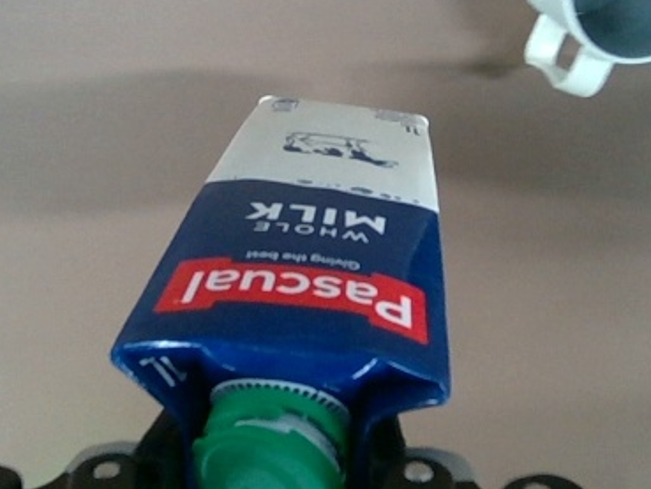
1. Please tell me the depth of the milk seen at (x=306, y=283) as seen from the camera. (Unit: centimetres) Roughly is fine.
14 cm
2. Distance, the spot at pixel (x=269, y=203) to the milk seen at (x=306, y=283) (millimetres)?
35 mm
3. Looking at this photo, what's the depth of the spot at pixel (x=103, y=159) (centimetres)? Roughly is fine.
45 cm
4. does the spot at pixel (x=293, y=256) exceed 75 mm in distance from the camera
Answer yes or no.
yes
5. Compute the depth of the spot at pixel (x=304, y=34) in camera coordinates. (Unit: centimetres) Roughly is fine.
41 cm
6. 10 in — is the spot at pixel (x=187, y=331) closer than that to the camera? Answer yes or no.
yes
